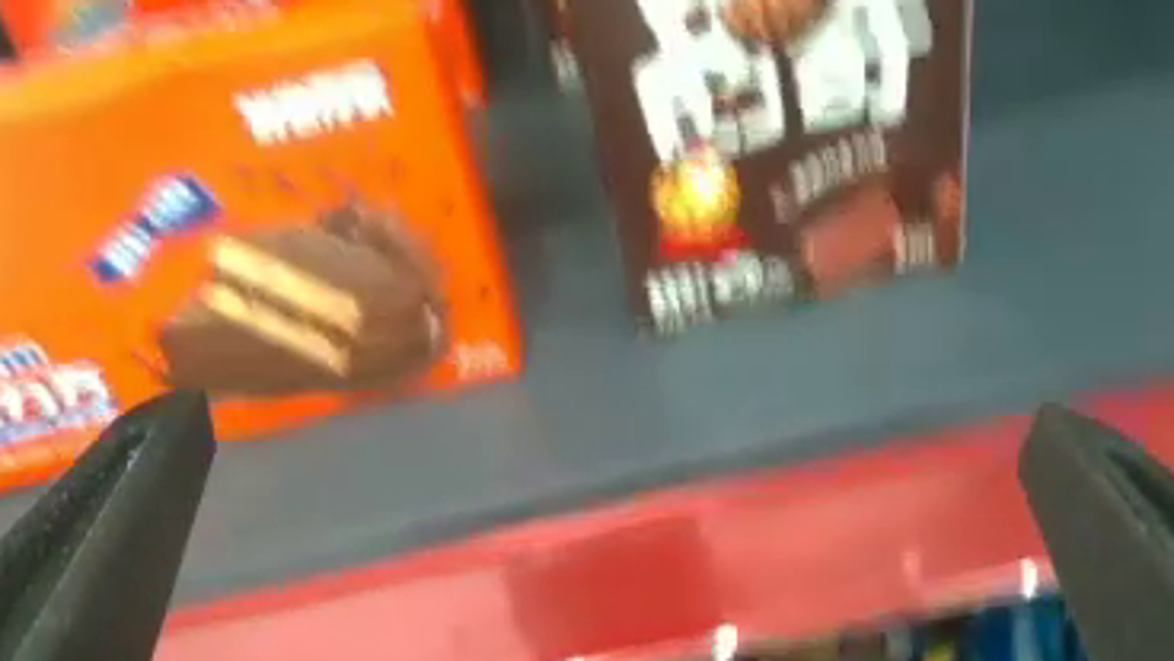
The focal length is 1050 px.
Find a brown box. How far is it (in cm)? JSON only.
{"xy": [770, 17], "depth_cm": 24.0}
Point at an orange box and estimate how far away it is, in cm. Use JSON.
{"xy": [173, 212], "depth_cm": 25.1}
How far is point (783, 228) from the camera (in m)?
0.275
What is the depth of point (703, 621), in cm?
25.0
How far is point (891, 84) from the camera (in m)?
0.254
